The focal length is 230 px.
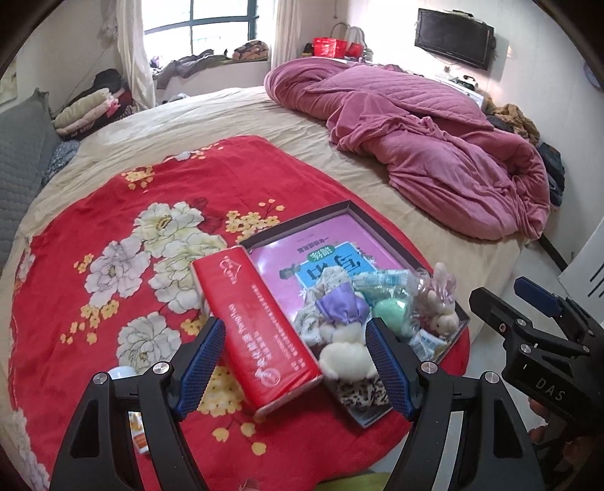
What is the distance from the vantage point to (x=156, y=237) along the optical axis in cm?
38.5

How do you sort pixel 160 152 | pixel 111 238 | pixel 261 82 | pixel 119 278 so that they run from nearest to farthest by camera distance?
pixel 119 278 < pixel 111 238 < pixel 160 152 < pixel 261 82

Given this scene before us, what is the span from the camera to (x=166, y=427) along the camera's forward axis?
0.047 m

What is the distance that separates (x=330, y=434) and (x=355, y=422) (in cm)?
3.5

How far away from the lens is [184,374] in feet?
0.235

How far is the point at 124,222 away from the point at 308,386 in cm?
48.5

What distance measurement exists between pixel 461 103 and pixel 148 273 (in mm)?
994

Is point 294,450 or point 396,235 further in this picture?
point 396,235

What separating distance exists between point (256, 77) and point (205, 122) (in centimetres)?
226.1

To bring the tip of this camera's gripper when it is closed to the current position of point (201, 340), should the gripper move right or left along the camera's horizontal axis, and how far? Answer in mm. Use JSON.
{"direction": "left", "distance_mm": 42}

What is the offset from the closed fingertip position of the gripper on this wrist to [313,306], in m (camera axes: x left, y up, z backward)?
(-0.018, -0.023, -0.146)

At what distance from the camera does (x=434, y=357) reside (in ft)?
0.813

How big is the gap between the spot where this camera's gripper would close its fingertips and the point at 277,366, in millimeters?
84

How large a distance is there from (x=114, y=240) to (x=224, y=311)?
36.0cm

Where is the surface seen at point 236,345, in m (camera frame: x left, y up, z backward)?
(0.055, -0.078, -0.196)

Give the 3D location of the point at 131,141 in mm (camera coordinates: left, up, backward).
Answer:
(743, 521, -746)

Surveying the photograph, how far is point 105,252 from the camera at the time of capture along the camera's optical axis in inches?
14.00

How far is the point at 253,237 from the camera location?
1.168ft

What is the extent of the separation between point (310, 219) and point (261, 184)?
0.565ft

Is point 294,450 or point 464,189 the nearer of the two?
point 294,450

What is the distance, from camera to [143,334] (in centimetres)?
26.2

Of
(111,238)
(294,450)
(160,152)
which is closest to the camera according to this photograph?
(294,450)

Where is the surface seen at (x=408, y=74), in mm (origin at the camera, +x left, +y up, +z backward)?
(-471, 782, -675)

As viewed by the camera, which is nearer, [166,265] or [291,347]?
[291,347]

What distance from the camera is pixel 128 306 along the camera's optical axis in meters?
0.286

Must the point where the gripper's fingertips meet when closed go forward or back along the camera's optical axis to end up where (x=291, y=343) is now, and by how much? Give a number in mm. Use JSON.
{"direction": "forward", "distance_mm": 75}

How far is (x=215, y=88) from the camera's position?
2.119 m
